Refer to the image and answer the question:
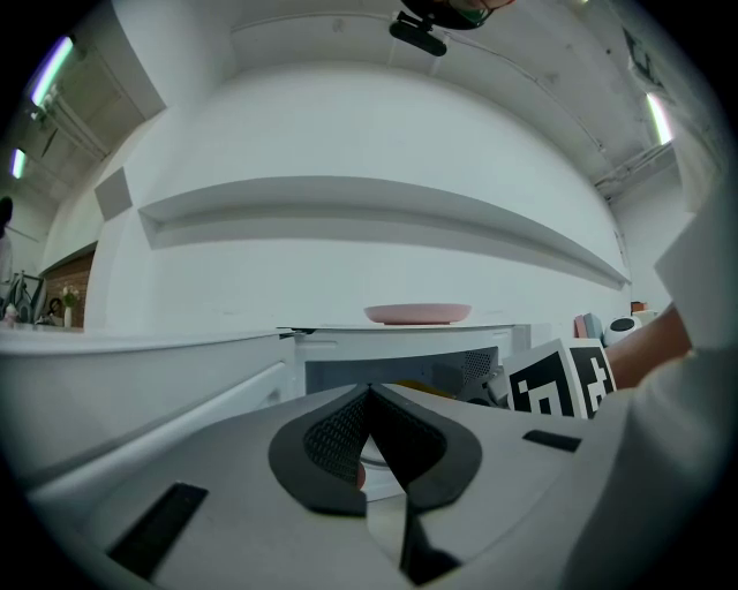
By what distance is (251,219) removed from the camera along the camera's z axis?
60.1 cm

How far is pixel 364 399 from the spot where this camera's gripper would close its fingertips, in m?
0.020

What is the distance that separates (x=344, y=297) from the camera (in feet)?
1.988

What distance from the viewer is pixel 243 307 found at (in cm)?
55.0

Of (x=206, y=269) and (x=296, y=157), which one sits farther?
(x=206, y=269)

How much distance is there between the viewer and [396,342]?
185 mm

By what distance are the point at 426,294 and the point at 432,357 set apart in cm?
29.7

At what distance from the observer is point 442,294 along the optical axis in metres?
0.660

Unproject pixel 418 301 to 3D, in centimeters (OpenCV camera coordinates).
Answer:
(18.6, 2.1, 64.2)

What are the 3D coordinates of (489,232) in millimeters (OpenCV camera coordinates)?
(613, -324, 752)

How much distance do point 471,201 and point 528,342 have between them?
1.961 ft

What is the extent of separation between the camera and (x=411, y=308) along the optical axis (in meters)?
0.297

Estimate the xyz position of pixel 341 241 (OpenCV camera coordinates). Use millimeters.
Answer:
(-101, -206, 636)

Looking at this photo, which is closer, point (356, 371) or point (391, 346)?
point (391, 346)

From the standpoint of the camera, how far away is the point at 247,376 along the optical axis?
0.070 metres

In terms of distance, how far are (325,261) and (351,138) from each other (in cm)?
49.2

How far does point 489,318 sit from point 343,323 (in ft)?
2.063

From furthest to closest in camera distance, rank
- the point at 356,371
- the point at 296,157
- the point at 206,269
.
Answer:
the point at 206,269, the point at 296,157, the point at 356,371

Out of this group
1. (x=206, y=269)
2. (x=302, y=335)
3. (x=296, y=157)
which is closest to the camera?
(x=302, y=335)

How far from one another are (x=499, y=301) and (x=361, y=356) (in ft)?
2.669

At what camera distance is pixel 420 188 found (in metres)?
0.547

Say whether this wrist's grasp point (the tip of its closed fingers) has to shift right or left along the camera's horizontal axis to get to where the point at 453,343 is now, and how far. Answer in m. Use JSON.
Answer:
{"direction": "right", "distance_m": 0.101}

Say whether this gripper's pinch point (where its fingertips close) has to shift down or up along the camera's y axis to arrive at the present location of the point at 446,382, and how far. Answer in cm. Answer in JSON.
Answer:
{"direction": "down", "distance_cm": 14.0}

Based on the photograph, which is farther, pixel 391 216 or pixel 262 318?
pixel 391 216

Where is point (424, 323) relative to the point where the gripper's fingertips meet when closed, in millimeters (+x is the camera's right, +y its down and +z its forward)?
(92, -4, 190)

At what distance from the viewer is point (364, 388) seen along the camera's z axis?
0.327ft

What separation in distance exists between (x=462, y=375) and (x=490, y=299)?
552 mm
